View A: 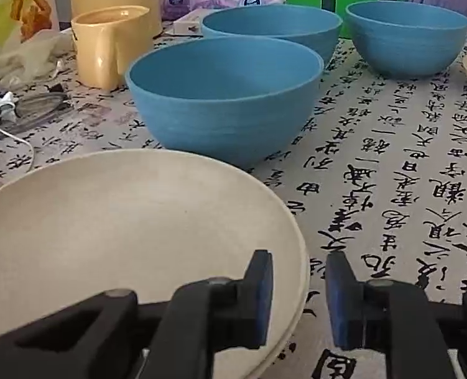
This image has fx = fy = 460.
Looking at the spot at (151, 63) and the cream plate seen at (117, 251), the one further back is the spot at (151, 63).
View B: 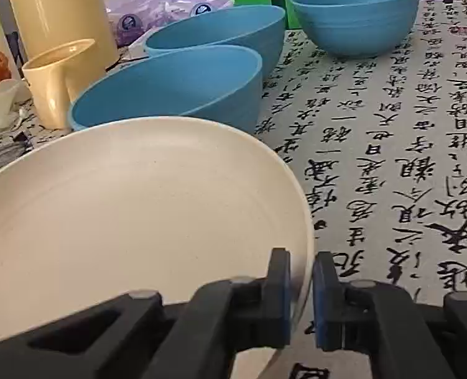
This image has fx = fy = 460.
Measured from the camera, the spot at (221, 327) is 8 cm away.
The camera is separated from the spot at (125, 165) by 24 cm.
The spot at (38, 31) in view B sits 61 cm from the camera.
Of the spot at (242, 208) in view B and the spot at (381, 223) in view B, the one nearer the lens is the spot at (242, 208) in view B.
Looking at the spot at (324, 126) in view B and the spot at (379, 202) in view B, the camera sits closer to the spot at (379, 202) in view B.
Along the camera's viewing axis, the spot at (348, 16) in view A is 48 cm out.
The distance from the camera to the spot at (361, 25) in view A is 46 cm.
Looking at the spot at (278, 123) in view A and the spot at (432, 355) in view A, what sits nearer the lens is the spot at (432, 355) in view A.
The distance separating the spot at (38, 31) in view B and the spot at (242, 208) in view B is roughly 56 cm.
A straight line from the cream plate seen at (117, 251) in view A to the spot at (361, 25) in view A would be 36 cm long.
